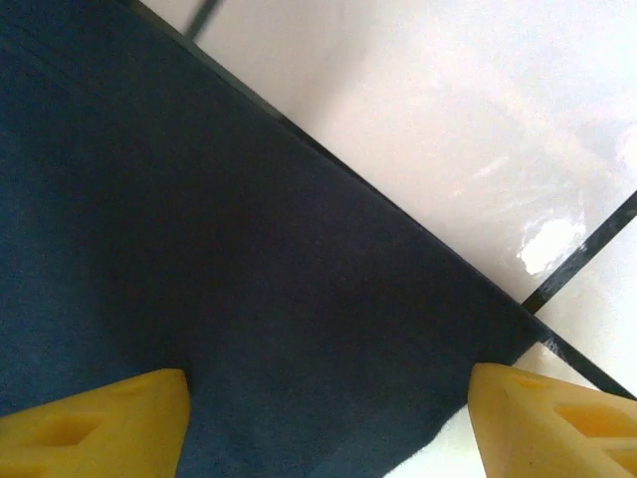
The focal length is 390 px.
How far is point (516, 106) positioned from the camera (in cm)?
8.1

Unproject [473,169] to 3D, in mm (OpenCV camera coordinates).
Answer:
(33, -16, 85)

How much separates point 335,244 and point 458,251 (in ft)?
0.09

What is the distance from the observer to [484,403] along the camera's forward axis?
0.278ft

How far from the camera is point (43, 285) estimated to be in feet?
0.34

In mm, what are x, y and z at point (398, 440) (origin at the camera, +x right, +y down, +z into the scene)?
(20, 50, 99)

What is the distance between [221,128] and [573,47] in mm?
75

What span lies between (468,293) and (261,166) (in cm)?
5.5

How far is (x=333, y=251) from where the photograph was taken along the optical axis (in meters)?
0.09

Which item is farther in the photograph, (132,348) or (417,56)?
(132,348)

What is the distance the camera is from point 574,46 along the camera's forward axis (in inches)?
3.04

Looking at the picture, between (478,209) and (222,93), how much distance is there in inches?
2.44

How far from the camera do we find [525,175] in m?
0.08

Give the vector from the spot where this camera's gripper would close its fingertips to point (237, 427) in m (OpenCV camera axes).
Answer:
(-0.024, 0.015, 0.011)

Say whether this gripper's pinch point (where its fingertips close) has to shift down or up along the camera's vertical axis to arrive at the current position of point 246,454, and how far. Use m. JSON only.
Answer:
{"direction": "down", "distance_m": 0.023}

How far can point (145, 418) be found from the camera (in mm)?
73

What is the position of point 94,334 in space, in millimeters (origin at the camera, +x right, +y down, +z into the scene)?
(-59, 24, 103)

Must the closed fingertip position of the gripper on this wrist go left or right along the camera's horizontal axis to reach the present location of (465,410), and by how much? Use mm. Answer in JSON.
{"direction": "right", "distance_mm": 34}

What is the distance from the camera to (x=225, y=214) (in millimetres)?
92

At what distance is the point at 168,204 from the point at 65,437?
0.167 feet

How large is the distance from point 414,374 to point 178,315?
6.0cm

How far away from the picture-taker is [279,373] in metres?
0.10

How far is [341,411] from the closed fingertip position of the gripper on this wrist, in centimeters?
1.1
